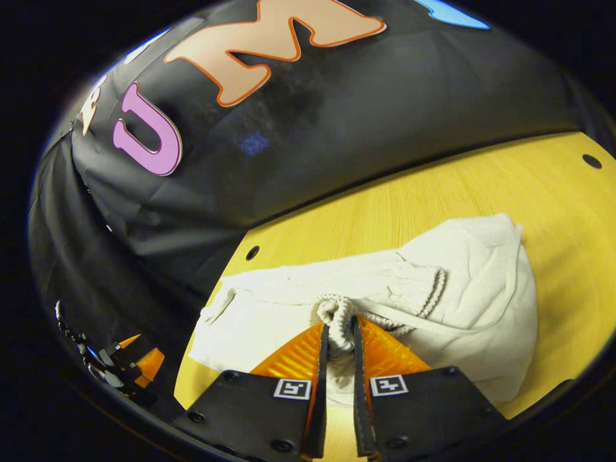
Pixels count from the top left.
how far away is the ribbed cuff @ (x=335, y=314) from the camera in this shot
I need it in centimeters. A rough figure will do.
roughly 13 cm
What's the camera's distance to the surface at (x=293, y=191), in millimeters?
roughly 458 mm
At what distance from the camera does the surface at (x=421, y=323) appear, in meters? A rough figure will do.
roughly 0.12 m
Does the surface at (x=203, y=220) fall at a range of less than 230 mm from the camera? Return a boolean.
false
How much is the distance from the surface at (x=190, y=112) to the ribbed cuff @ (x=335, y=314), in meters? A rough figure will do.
roughly 0.48 m
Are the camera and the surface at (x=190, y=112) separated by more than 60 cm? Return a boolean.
false
